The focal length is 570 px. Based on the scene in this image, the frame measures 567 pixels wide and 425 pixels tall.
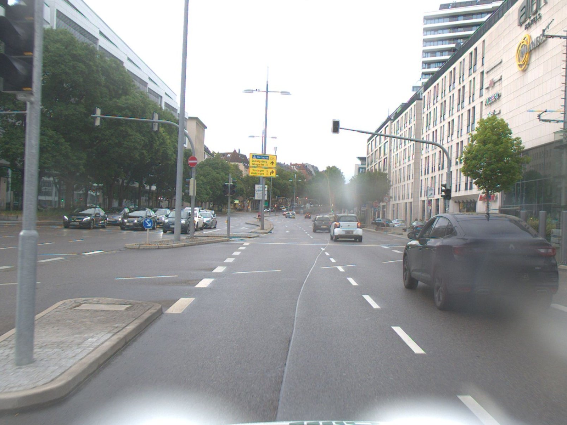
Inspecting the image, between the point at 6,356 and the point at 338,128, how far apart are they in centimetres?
2723

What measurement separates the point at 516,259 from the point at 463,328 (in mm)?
1230

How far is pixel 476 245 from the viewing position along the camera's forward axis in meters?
8.28

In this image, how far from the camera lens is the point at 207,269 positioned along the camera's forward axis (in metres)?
15.6

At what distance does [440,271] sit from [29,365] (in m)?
5.91

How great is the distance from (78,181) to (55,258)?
1905 inches

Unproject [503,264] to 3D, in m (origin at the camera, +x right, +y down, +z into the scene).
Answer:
(3.17, 0.71, 8.14)

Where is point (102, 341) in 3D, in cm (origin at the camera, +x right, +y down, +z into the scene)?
(-202, 138, 650)

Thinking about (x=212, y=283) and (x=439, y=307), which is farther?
(x=212, y=283)

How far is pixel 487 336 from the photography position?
7.51 meters

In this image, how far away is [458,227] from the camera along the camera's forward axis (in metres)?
9.29

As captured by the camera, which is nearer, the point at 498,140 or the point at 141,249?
the point at 141,249

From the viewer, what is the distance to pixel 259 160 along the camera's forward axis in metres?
53.2

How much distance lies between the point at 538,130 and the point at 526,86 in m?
4.95

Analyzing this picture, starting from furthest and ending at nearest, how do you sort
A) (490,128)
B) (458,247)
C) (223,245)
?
(490,128)
(223,245)
(458,247)

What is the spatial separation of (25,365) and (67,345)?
1.05 m

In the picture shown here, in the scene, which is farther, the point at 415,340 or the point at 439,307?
the point at 439,307

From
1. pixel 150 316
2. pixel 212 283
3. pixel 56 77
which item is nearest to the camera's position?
pixel 150 316

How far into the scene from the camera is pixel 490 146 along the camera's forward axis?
3454 cm

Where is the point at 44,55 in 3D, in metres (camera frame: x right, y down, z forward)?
(-2.19, -1.37, 5.31)

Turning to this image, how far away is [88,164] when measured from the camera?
59.0m

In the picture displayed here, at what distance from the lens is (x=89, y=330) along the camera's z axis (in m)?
7.23

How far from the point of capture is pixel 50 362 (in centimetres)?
568
